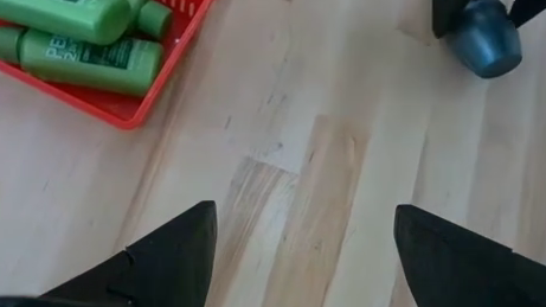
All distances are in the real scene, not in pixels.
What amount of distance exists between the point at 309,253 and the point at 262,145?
0.083 metres

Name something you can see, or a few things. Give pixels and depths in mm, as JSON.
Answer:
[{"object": "tube", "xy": [488, 36], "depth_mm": 285}]

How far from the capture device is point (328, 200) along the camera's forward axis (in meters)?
0.278

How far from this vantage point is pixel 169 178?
0.260m

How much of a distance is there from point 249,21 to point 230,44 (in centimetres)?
2.5

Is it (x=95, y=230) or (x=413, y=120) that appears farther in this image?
(x=413, y=120)

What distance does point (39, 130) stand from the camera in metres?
0.250

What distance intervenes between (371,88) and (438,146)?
0.071 metres

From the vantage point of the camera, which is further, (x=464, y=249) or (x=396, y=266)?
(x=396, y=266)

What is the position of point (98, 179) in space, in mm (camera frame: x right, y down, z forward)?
(-115, 17, 251)

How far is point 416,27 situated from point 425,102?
0.066 metres

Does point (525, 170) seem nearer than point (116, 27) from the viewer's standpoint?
No

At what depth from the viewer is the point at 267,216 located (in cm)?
26.8

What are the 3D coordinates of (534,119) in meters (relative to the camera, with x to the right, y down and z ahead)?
(0.224, -0.029, 0.326)

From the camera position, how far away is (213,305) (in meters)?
0.250

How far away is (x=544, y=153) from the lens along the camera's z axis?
1.051ft

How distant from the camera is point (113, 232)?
24.7 cm

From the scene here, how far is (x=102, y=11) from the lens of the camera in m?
0.218
